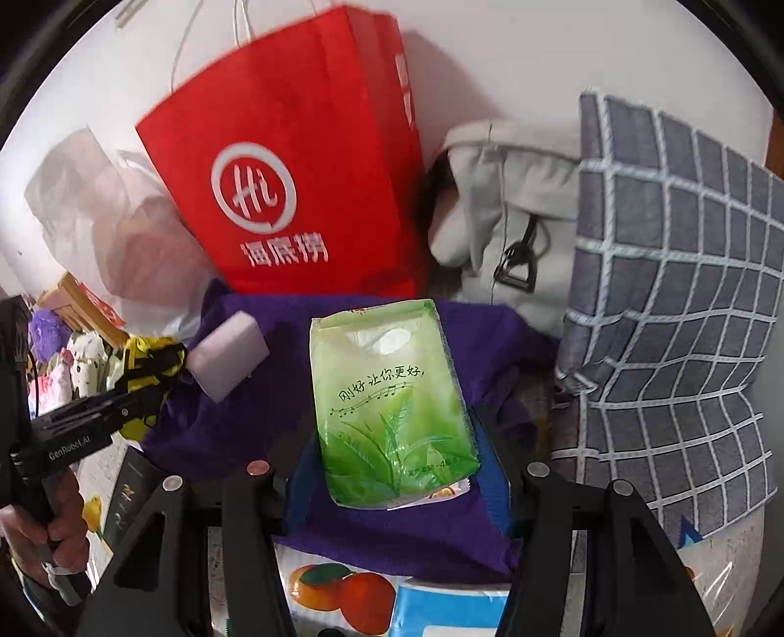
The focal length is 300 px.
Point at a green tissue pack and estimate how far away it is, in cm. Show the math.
Position in the image: (396, 434)
Opposite edges: (316, 420), (460, 390)
Apparent size = √((460 - 316)² + (420 - 390)²) = 147 px
True size ≈ 5.0 cm
Depth = focal length · true size / apparent size = 300 · 5.0 / 147 = 10.2 cm
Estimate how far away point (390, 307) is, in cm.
11.7
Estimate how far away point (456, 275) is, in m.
0.290
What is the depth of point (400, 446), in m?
0.091
